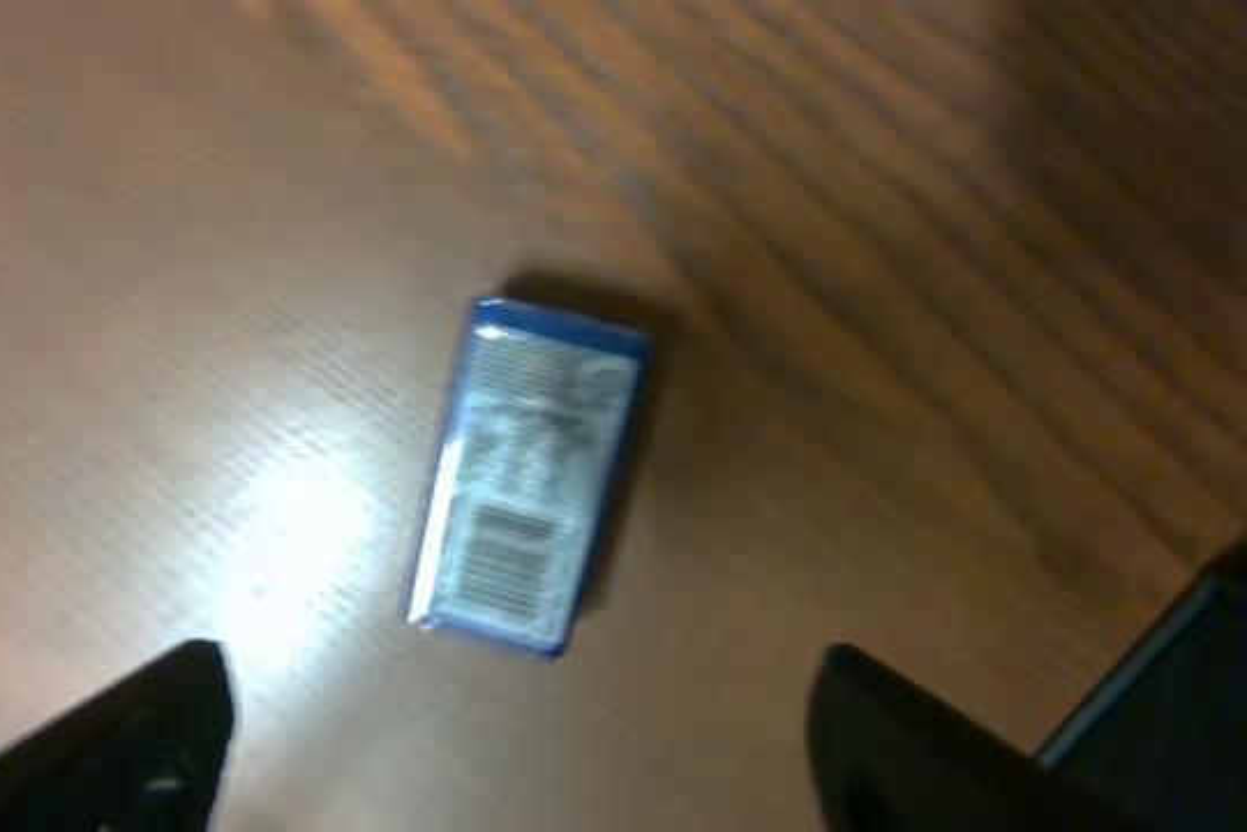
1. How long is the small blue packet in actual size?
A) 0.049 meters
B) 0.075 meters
B) 0.075 meters
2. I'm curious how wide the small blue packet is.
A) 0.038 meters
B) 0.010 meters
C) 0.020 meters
A) 0.038 meters
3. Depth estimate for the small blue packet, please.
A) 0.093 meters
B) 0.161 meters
B) 0.161 meters
